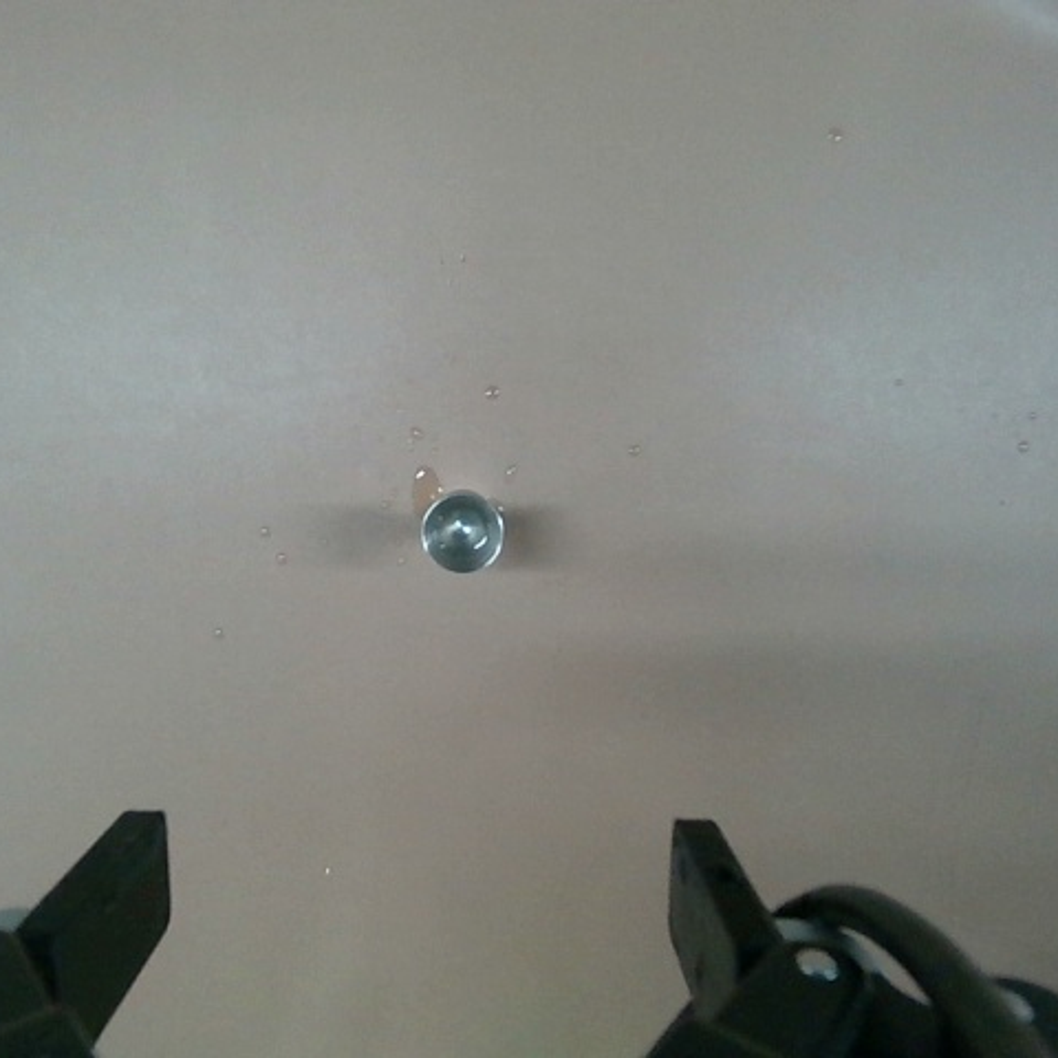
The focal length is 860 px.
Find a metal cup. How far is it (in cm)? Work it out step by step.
Position in the image: (463, 527)
Endpoints: (422, 531), (503, 531)
Apparent span = 503 - 422 = 81 px
True span ≈ 4.8 cm
Distance = focal length × true span / apparent span = 860 × 4.8 / 81 = 51.0 cm
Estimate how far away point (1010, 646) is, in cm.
64.0
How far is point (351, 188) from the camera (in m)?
0.594
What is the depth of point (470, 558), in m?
0.512
